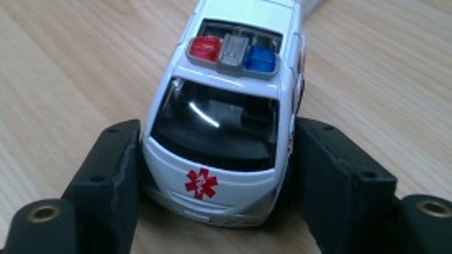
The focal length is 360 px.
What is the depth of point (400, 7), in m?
0.150
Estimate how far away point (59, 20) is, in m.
0.152
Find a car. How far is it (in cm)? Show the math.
Pixel: (218, 133)
Endpoints: (159, 87), (294, 122)
Apparent size = √((294 − 159)² + (122 − 87)²) = 139 px
Physical size ≈ 3.3 cm
Distance from the camera = focal length × physical size ÷ apparent size = 360 × 3.3 ÷ 139 = 8.5 cm
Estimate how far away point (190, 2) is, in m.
0.156
